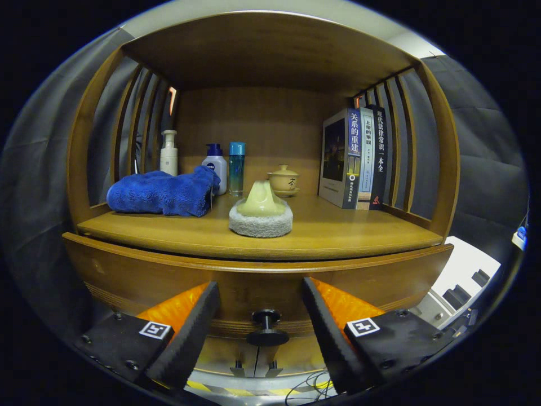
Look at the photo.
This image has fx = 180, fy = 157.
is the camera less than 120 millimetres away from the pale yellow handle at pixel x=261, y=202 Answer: No.
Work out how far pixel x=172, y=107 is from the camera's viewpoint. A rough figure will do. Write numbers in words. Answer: Four hundred twelve millimetres.
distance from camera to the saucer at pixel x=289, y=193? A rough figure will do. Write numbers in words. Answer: Four hundred forty-two millimetres.
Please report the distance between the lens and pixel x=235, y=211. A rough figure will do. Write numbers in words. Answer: Two hundred nine millimetres.
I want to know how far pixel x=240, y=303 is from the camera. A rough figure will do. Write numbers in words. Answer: One hundred thirty-four millimetres.
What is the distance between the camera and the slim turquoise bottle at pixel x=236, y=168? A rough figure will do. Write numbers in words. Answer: Four hundred twenty-three millimetres.
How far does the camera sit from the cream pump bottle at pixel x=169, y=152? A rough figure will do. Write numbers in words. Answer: Three hundred eighty-six millimetres.
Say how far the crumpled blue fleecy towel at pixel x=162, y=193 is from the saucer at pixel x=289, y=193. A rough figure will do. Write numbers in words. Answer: Two hundred ninety-five millimetres.
